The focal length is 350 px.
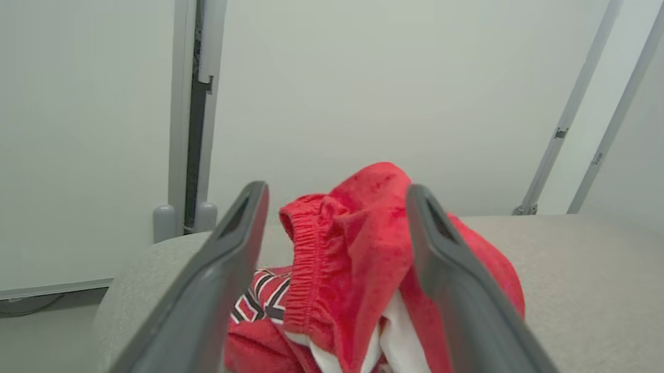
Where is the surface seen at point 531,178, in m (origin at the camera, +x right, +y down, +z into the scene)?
(0.658, -0.025, 1.131)

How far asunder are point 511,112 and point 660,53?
403 millimetres

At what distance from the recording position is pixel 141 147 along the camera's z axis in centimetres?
61.8

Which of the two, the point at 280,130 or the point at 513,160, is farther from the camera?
the point at 513,160

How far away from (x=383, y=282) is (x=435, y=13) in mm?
716

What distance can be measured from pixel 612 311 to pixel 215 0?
0.723 meters

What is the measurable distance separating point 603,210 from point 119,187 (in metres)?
1.255

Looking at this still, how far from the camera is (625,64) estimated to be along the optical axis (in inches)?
36.60

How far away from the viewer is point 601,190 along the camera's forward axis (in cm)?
102.0

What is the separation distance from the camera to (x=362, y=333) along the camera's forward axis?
0.562ft

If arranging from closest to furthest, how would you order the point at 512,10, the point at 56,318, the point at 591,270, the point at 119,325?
the point at 119,325 < the point at 591,270 < the point at 56,318 < the point at 512,10

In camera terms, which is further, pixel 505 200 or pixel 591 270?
pixel 505 200

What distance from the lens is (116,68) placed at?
54.8 centimetres

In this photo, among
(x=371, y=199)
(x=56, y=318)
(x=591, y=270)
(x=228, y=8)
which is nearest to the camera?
(x=371, y=199)

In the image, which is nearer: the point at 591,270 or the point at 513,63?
the point at 591,270

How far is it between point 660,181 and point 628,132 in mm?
159

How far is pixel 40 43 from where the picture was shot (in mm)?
493

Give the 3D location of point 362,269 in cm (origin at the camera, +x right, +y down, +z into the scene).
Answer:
(1.6, 4.4, 18.5)

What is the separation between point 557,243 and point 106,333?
0.633 meters

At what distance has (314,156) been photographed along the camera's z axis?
2.534 feet

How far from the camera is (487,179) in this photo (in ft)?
3.417

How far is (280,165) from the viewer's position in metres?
0.752

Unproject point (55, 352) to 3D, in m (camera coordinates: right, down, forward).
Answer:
(-0.493, 0.297, 0.621)
